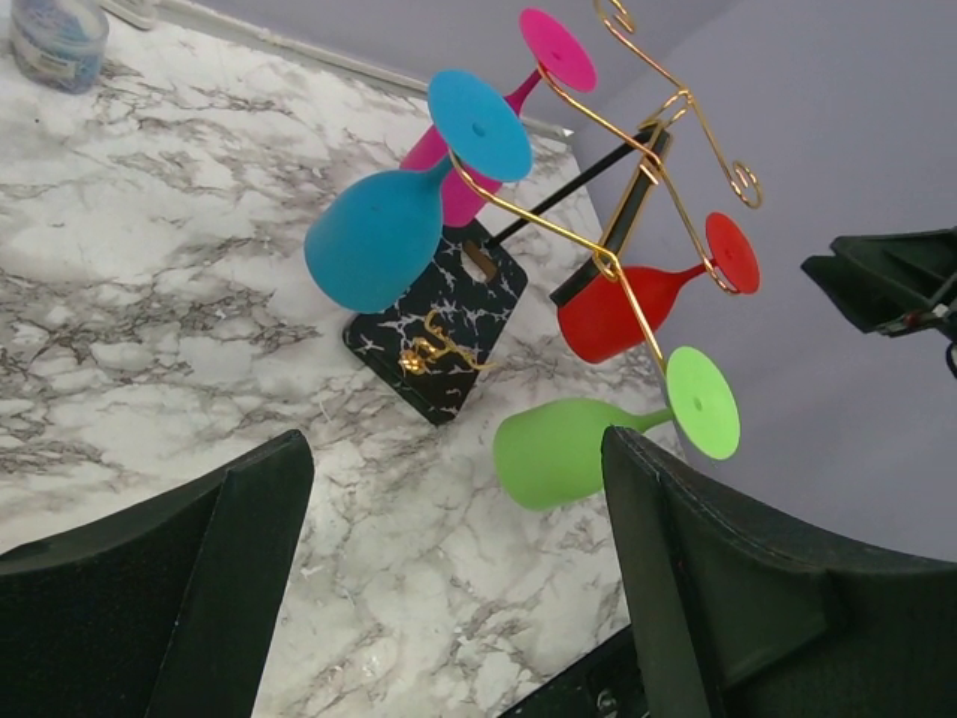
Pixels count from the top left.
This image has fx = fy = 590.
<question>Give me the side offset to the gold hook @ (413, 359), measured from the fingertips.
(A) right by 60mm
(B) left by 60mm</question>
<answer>B</answer>
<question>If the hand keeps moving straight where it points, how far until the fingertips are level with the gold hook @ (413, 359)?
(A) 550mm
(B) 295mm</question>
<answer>B</answer>
